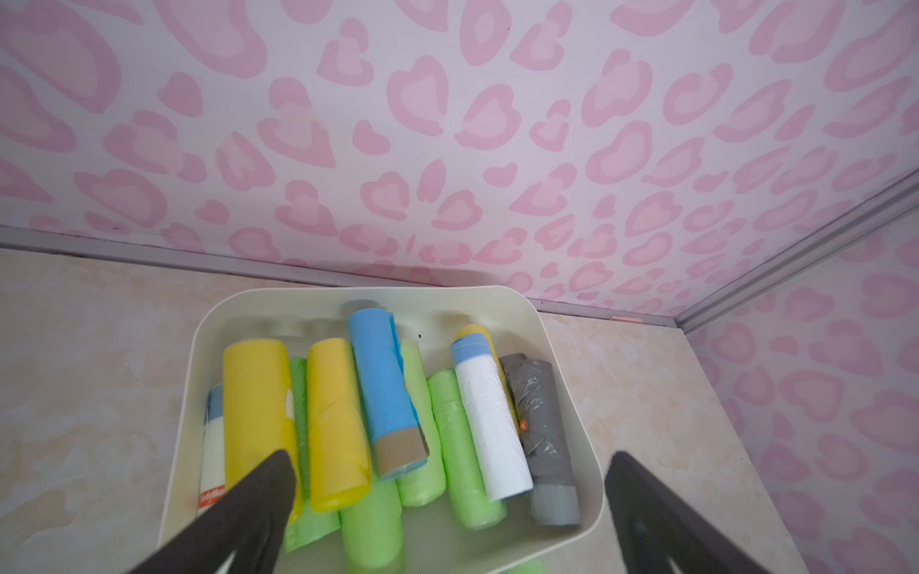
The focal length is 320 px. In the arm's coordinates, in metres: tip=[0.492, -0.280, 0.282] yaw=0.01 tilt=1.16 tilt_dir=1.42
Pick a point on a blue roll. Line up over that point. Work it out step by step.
Blue roll: pixel (386, 393)
Going straight down, the gripper lands at: (352, 523)
Error right in the image ≈ 0.009 m
Error up in the image ≈ 0.088 m
Image right, in the arm's axes = (cos(yaw), sin(yaw)) = (cos(0.01), sin(0.01)) = (1.000, 0.010)
Image up, in the arm's axes = (-sin(yaw), cos(yaw)) = (-0.010, 1.000)
Move = error right × image right + error up × image up = 0.009 × (1.000, 0.010) + 0.088 × (-0.010, 1.000) = (0.008, 0.088) m
New position = tip + move = (0.492, -0.280) + (0.008, 0.088) = (0.500, -0.192) m
Length of the move = √(0.008² + 0.088²) = 0.088 m
Already lined up (within 0.02 m)? 0.088 ≥ 0.02, so no
